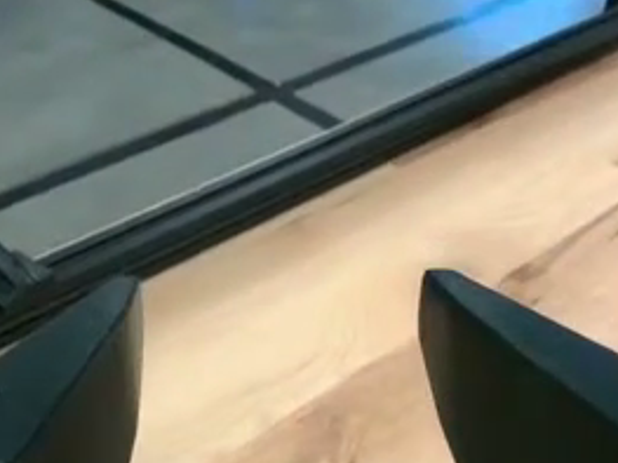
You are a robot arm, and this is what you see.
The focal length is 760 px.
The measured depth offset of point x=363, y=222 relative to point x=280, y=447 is 0.103 m.
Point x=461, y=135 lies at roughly 0.437 m from the camera.
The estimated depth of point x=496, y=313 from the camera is 0.094 m.
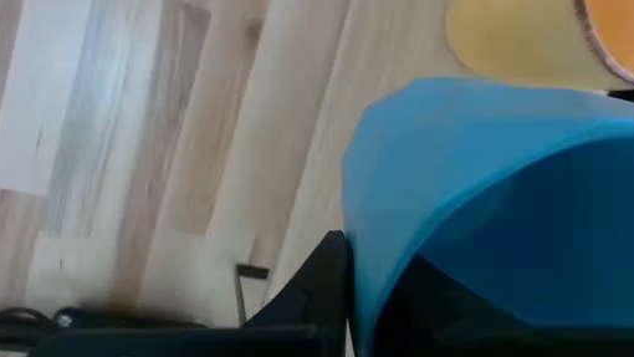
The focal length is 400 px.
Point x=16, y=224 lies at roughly 0.325 m from the camera.
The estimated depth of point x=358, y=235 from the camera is 0.096 m.
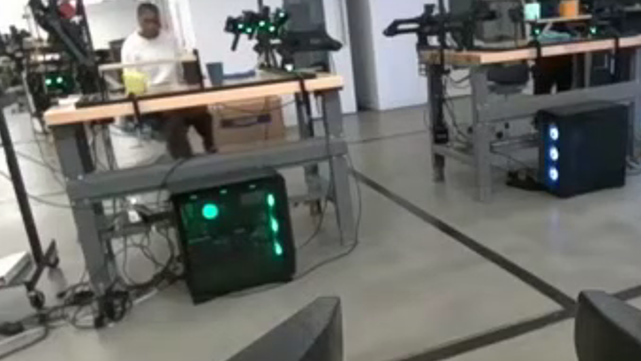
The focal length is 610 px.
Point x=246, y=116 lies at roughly 3.113 m from the camera.
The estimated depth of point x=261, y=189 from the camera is 2.647 m.
